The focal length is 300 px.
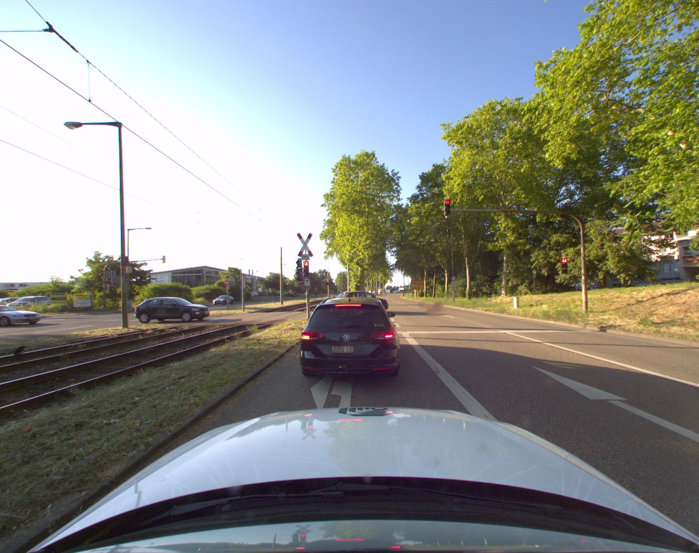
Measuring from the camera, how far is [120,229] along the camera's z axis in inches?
598

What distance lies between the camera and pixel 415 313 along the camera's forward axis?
71.7 ft

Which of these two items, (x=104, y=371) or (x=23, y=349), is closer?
(x=104, y=371)

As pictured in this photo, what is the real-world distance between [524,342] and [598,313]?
327 inches

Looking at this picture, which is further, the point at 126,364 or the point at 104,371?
the point at 126,364

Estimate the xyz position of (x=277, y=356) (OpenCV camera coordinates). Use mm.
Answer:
(-1639, 1806, 6934)

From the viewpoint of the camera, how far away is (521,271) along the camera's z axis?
3651cm

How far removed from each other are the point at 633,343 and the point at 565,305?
1083 cm

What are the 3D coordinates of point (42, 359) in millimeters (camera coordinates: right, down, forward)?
(-7860, 2124, 7969)

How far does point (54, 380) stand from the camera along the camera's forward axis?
609 cm

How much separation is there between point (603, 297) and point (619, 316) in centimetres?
472

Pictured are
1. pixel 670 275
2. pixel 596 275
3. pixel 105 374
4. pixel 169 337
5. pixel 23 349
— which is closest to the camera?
pixel 105 374

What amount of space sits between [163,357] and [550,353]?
10038mm

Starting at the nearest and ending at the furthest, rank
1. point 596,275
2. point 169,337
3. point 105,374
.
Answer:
point 105,374 → point 169,337 → point 596,275

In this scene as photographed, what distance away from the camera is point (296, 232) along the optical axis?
1579cm

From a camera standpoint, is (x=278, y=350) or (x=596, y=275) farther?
(x=596, y=275)

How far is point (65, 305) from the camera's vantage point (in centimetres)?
3340

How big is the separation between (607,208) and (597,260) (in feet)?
16.8

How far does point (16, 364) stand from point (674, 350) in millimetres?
16838

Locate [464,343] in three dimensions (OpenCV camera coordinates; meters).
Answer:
(3.40, 1.96, 8.78)

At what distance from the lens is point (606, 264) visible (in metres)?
23.4

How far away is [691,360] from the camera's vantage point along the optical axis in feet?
20.0

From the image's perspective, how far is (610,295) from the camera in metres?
16.2
